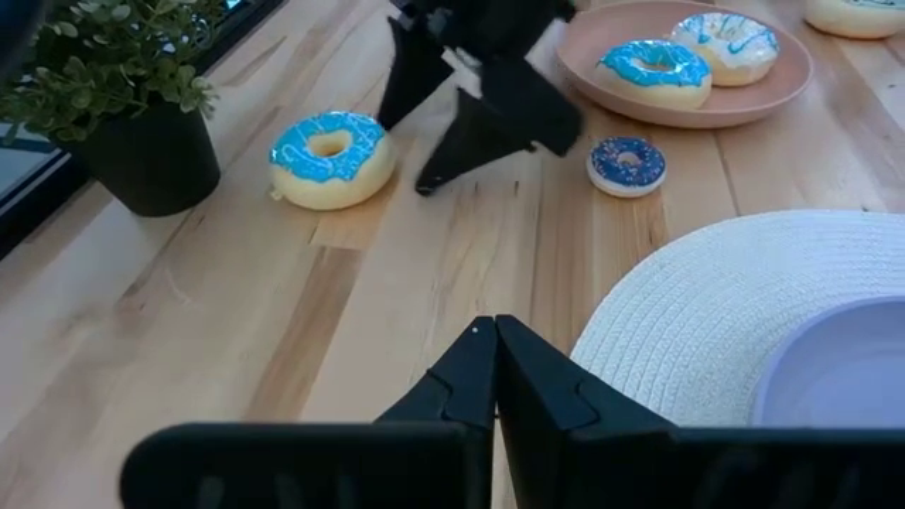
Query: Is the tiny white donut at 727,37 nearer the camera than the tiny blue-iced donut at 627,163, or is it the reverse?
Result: The tiny blue-iced donut is closer.
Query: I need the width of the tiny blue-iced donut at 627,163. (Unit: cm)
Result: Just about 4.8 cm.
